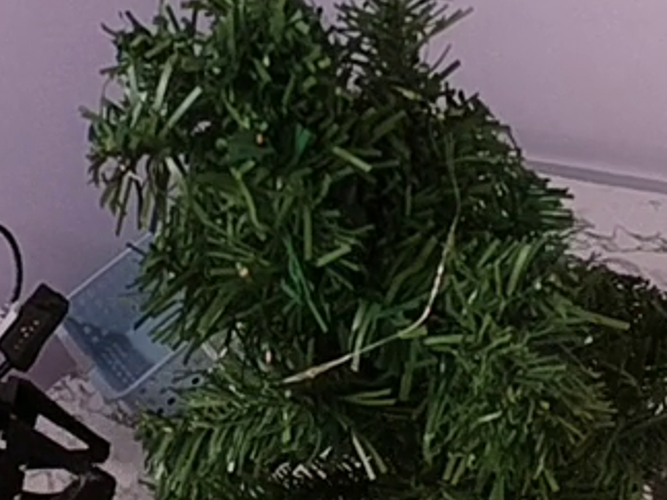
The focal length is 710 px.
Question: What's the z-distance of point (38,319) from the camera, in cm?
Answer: roughly 41.7 cm

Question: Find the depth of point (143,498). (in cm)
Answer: roughly 60.6 cm

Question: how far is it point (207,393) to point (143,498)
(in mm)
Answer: roughly 414 mm

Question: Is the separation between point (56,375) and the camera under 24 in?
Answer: nope

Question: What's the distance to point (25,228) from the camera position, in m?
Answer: roughly 0.773 m

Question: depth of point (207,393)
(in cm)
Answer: roughly 25.3 cm

